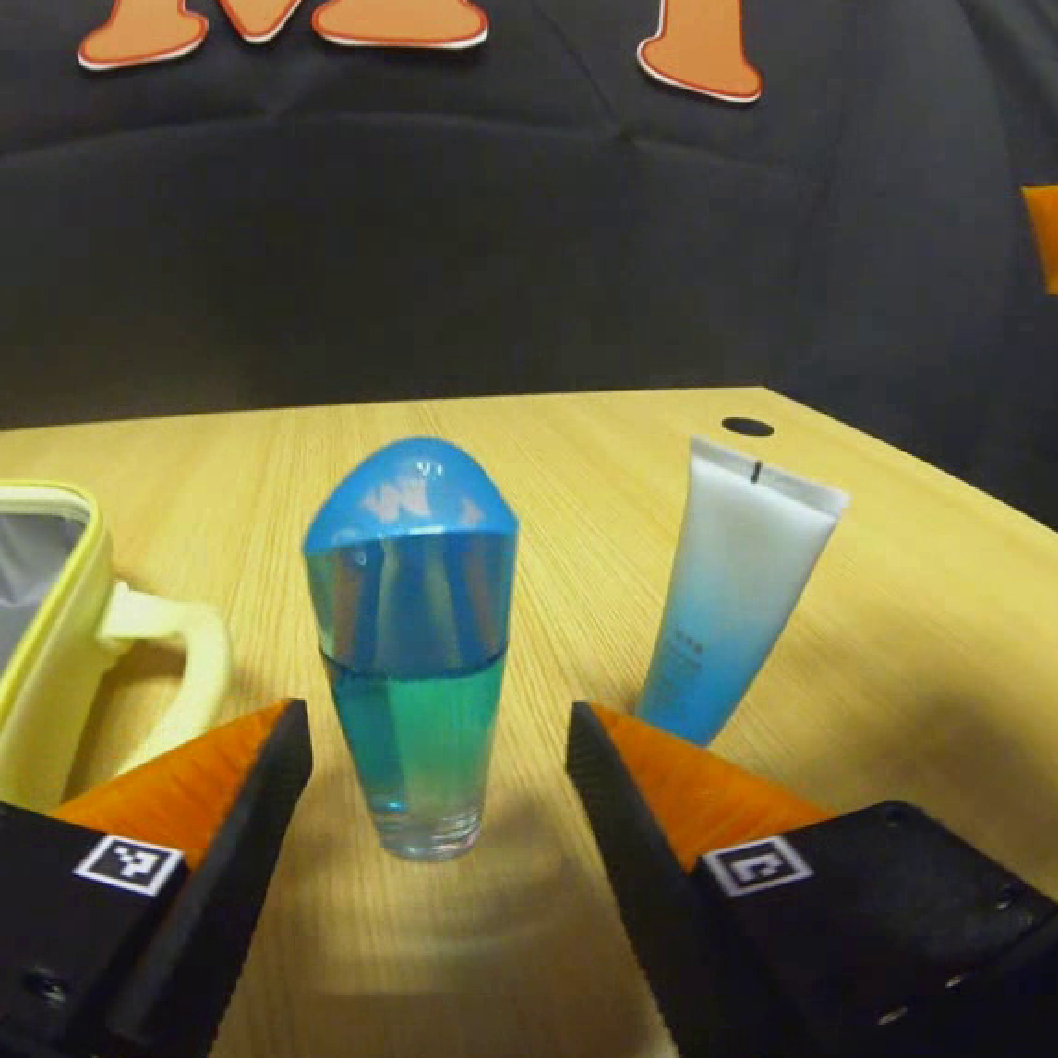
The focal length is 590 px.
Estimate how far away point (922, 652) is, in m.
0.22
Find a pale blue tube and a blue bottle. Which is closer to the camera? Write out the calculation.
Pale blue tube: at (732, 589), depth: about 14.7 cm
Blue bottle: at (410, 615), depth: about 9.5 cm
Comparison: 9.5 < 14.7
Answer: blue bottle
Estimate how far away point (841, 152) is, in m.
0.52
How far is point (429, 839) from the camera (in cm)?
13.7
